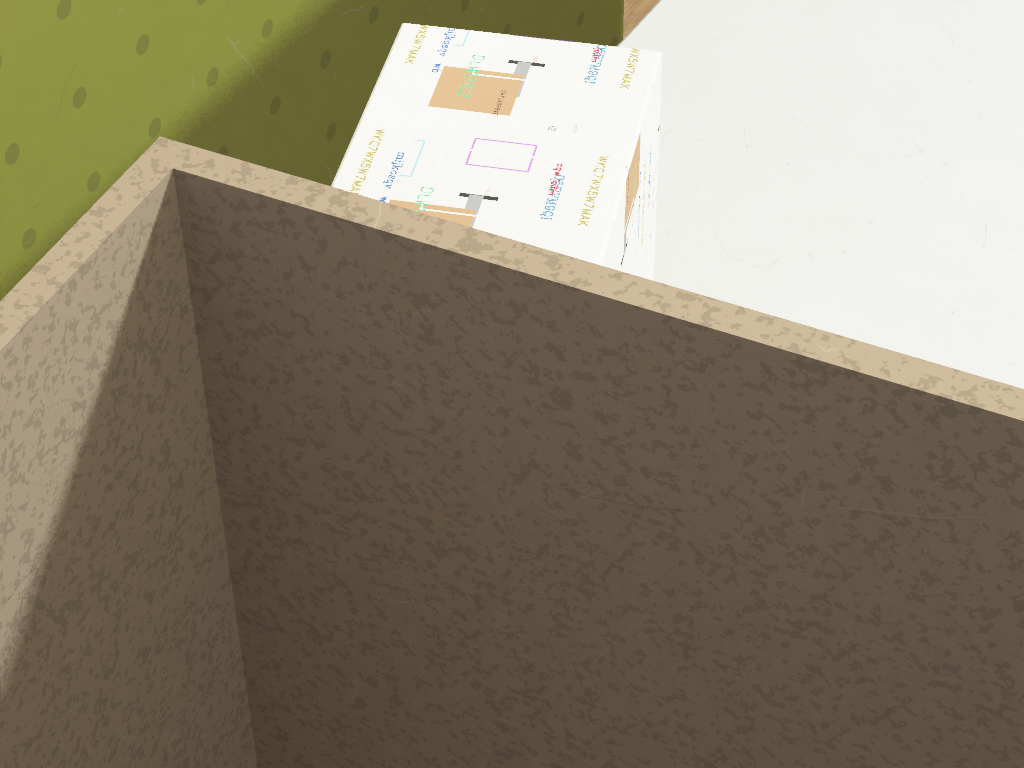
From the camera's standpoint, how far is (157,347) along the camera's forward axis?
0.471 metres

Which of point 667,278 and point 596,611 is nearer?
point 596,611

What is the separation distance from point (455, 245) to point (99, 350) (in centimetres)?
7.4

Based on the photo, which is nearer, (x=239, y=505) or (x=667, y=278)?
(x=239, y=505)

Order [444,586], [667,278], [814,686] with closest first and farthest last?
[814,686] < [444,586] < [667,278]

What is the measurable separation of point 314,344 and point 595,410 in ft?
0.208

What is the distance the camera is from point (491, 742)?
53.3 centimetres

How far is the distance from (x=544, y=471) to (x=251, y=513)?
0.085m

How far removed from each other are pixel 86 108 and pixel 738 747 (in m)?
0.665

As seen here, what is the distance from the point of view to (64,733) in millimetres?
483

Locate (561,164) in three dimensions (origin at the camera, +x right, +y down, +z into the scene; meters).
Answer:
(0.011, -0.048, 0.505)

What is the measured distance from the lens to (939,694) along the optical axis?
1.491ft

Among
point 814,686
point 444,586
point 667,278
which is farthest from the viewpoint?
point 667,278

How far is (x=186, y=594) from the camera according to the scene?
1.699 feet

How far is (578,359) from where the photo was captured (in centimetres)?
43.9

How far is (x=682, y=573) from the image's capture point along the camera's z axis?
46.5 centimetres

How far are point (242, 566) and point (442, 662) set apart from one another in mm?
52

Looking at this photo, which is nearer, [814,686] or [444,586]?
[814,686]

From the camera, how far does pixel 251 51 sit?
1.187m

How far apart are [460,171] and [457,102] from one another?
0.084 feet

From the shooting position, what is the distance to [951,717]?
0.457 m

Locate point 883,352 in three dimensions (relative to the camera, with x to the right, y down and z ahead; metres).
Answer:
(0.067, -0.006, 0.413)

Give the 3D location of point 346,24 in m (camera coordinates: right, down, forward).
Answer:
(-0.091, -0.199, 1.266)
